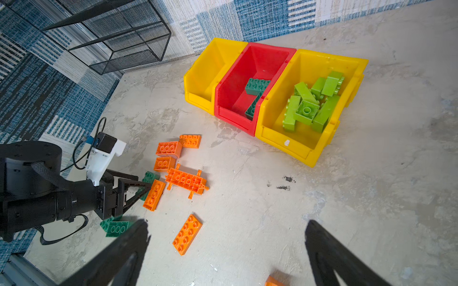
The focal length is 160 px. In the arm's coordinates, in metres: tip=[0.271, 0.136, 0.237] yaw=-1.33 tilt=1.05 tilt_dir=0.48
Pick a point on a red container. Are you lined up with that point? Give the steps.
Red container: at (261, 63)
Going straight down, the gripper lands at: (273, 239)
Gap right in the picture ≈ 0.031 m, ignoring height (the point only appears left of the landing spot because of the viewpoint)
Gap up in the picture ≈ 0.356 m
Picture right, in the arm's axes = (cos(yaw), sin(yaw)) = (cos(-1.33), sin(-1.33)) = (0.238, -0.971)
Picture up, in the arm's axes = (-sin(yaw), cos(yaw)) = (0.971, 0.238)
Move = gap right * picture right + gap up * picture up = 0.031 * (0.238, -0.971) + 0.356 * (0.971, 0.238) = (0.353, 0.055) m
Goal = tip + move = (0.271, 0.136) + (0.353, 0.055) = (0.624, 0.191) m
Length of the move = sqrt(0.353^2 + 0.055^2) = 0.357 m
Lined up (within 0.02 m)? 0.357 >= 0.02, so no
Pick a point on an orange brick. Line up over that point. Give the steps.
Orange brick: at (189, 229)
Going straight down, the gripper lands at: (273, 239)
Gap right in the picture ≈ -0.160 m
Gap up in the picture ≈ 0.017 m
Picture right, in the arm's axes = (cos(yaw), sin(yaw)) = (cos(-1.33), sin(-1.33)) = (0.238, -0.971)
Picture up, in the arm's axes = (-sin(yaw), cos(yaw)) = (0.971, 0.238)
Move = gap right * picture right + gap up * picture up = -0.160 * (0.238, -0.971) + 0.017 * (0.971, 0.238) = (-0.022, 0.159) m
Goal = tip + move = (0.271, 0.136) + (-0.022, 0.159) = (0.249, 0.295) m
Length of the move = sqrt((-0.022)^2 + 0.159^2) = 0.161 m
Lined up before the move (within 0.02 m)? 0.161 >= 0.02, so no
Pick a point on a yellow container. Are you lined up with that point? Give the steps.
Yellow container: at (310, 64)
Going straight down, the gripper lands at: (273, 239)
Gap right in the picture ≈ 0.124 m
Gap up in the picture ≈ 0.279 m
Picture right, in the arm's axes = (cos(yaw), sin(yaw)) = (cos(-1.33), sin(-1.33)) = (0.238, -0.971)
Picture up, in the arm's axes = (-sin(yaw), cos(yaw)) = (0.971, 0.238)
Move = gap right * picture right + gap up * picture up = 0.124 * (0.238, -0.971) + 0.279 * (0.971, 0.238) = (0.300, -0.054) m
Goal = tip + move = (0.271, 0.136) + (0.300, -0.054) = (0.571, 0.082) m
Length of the move = sqrt(0.300^2 + (-0.054)^2) = 0.305 m
Lined up (within 0.02 m)? 0.305 >= 0.02, so no
